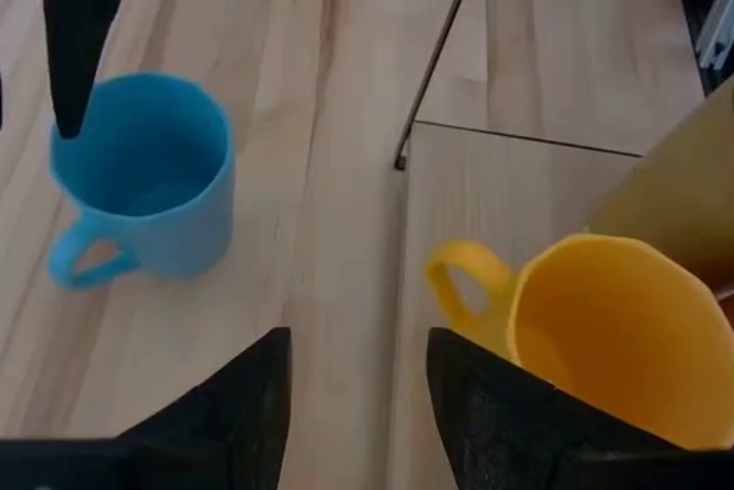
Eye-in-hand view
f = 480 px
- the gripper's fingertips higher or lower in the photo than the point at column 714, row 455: higher
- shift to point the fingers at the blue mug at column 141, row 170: 4.9 inches to the left; 0.5 inches up
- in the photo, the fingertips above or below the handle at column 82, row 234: below
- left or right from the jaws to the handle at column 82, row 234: left
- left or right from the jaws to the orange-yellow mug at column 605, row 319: right
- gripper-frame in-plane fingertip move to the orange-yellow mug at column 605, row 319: 4.6 inches to the right; 1.5 inches down
